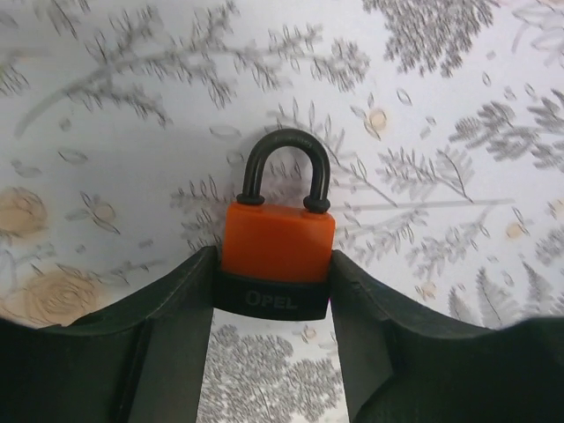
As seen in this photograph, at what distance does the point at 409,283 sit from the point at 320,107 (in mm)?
106

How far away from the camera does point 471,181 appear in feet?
0.550

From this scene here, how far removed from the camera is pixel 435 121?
0.151 metres

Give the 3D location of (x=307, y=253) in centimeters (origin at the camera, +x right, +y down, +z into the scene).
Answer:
(1.2, 1.5, 13.0)

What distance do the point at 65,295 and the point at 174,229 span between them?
5.4 centimetres

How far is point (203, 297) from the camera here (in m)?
0.122

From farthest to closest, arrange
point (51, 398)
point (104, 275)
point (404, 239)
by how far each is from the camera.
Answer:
point (404, 239)
point (104, 275)
point (51, 398)

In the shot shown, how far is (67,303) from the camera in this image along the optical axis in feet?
0.476

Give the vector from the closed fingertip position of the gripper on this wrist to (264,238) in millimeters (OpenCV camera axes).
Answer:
(-3, -9, -20)

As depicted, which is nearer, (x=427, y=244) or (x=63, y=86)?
(x=63, y=86)

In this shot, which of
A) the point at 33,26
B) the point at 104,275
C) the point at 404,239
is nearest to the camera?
the point at 33,26

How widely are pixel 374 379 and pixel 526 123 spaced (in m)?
0.150

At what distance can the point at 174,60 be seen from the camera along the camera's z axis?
120 mm

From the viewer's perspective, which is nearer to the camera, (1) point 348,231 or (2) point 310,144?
(2) point 310,144

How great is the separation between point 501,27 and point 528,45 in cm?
1.7

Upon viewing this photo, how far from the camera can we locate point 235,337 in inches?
6.75

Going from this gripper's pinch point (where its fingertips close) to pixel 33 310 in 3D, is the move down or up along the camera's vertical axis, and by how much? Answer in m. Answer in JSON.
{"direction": "down", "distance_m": 0.022}

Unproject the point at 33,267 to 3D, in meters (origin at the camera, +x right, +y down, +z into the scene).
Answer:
(-0.097, 0.021, 0.136)

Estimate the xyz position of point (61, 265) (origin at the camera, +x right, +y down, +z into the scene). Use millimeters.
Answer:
(-87, 21, 139)

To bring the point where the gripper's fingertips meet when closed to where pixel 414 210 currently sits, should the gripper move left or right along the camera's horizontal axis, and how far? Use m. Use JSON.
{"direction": "right", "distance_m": 0.069}

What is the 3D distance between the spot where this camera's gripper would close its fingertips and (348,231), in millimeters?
39

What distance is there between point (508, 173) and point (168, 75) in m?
0.164

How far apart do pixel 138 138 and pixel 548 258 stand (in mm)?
230

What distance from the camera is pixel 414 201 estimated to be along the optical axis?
0.164 m

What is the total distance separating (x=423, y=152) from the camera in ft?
0.511

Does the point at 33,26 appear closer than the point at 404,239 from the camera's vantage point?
Yes

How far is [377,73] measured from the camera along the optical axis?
0.452ft
